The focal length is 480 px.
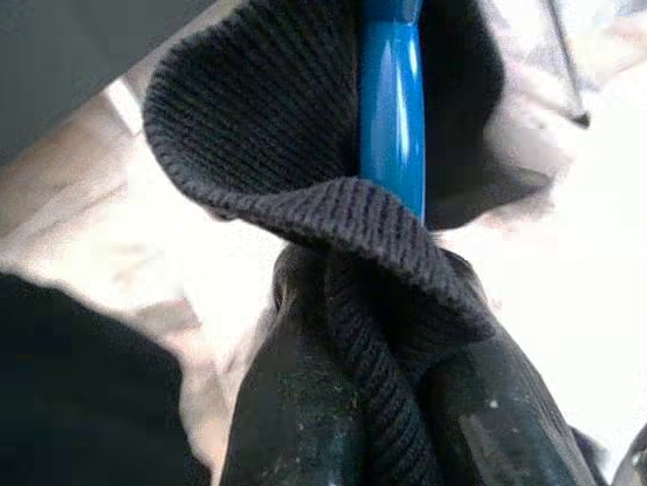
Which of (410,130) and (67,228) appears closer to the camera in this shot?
(410,130)

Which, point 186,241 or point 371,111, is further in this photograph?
point 186,241

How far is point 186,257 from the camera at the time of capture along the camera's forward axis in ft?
2.938

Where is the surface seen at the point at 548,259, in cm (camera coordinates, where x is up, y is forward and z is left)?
(-2.8, 80.0, -38.5)

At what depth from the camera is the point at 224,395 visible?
0.788 m

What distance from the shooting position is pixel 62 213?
965mm

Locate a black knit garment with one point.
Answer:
(311, 171)

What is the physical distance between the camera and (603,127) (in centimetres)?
88.9

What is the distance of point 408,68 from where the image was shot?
0.072 meters

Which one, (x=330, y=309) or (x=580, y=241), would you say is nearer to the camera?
(x=330, y=309)

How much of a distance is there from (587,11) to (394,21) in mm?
1197

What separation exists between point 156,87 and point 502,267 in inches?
32.03

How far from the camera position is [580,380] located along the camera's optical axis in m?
0.708

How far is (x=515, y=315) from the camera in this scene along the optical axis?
765 mm

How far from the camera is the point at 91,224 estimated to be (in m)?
0.948

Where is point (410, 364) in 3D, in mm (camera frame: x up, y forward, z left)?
(-16, 61, -11)

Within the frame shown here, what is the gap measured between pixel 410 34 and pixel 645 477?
15.20 inches

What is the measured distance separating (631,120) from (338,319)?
1047mm
